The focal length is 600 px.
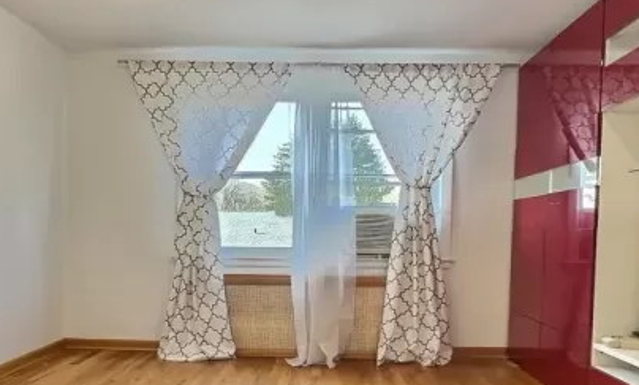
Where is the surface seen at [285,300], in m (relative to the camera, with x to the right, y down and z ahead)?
(-0.25, 0.80, 4.38)

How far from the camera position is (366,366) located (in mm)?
4129

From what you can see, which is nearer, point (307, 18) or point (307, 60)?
point (307, 18)

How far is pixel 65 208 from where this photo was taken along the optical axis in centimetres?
452

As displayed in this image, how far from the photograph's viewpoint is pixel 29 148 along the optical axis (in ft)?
13.2

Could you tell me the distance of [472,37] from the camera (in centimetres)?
405

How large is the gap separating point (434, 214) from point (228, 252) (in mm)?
1551

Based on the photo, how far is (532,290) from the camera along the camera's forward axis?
3.97 m

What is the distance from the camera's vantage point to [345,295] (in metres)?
4.24

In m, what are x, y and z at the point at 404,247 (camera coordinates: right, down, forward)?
(0.60, 0.40, 4.26)

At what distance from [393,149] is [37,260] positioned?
2.61 m

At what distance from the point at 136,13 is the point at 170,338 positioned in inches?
86.3

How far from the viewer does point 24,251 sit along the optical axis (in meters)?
3.90

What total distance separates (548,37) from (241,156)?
2.21 m

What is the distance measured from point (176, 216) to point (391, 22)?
2.04m

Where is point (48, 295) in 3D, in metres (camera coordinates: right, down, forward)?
(-1.96, 0.75, 4.23)

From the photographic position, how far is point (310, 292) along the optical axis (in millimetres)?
4210

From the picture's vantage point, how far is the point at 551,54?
12.8 feet

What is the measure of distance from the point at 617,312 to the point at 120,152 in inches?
139
